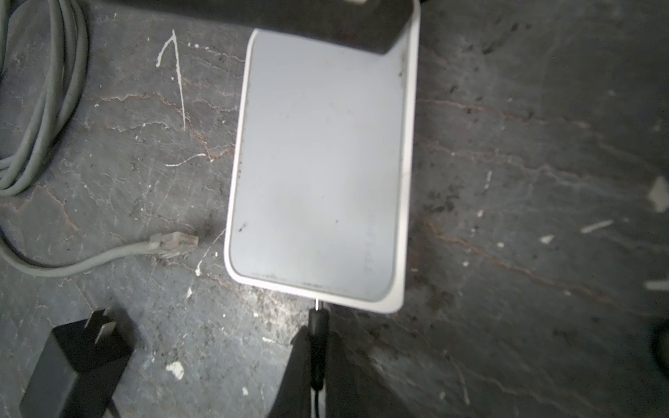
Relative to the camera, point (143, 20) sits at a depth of 17.0 centimetres.
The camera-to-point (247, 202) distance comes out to 9.6 centimetres.
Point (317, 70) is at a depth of 9.1 centimetres.
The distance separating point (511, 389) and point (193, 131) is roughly 18.2 centimetres.
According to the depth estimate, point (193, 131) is 14.0 centimetres from the camera.
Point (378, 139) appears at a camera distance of 8.0 centimetres.
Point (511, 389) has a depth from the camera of 7.6 centimetres.
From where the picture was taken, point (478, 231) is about 8.4 centimetres away.
